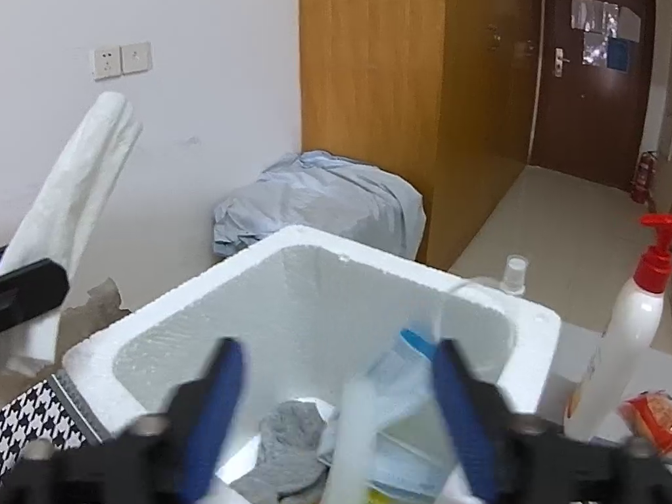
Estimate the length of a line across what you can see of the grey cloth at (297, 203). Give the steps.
True size: about 69.6 cm
Opposite edges: (220, 202), (422, 205)
Apparent size = sqrt((422 - 220)^2 + (205 - 202)^2) = 202 px
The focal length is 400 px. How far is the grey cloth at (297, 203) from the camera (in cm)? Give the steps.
Distance from the camera = focal length * true size / apparent size = 400 * 69.6 / 202 = 137.8 cm
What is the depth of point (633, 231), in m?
2.261
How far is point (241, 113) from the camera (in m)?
1.324
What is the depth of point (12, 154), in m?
0.725
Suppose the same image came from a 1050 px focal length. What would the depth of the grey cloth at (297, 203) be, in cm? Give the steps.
Distance from the camera = focal length * true size / apparent size = 1050 * 69.6 / 202 = 361.8 cm
